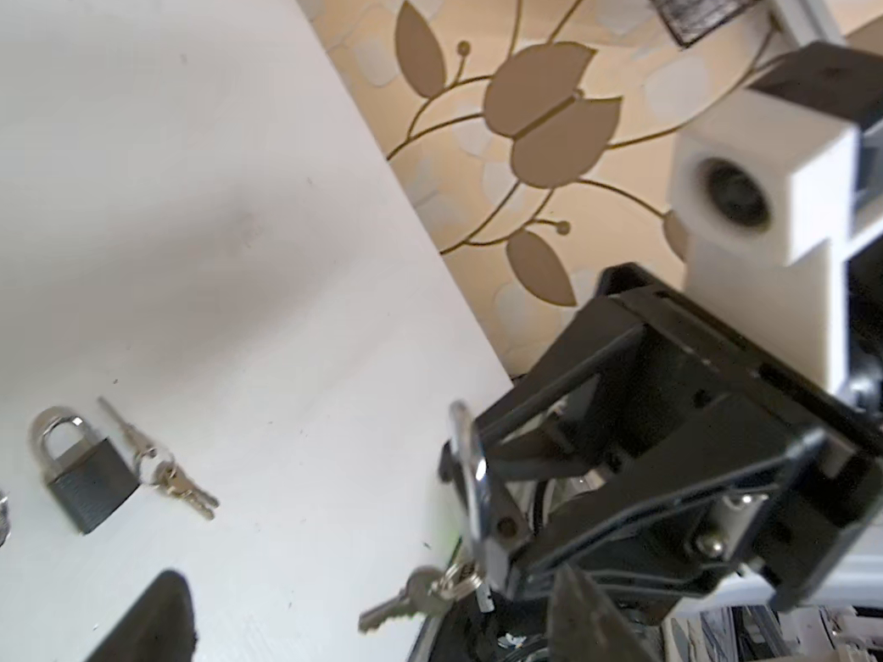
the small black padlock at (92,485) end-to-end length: 2.2 inches
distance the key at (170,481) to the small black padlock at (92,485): 1.8 inches
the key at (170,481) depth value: 11.8 inches
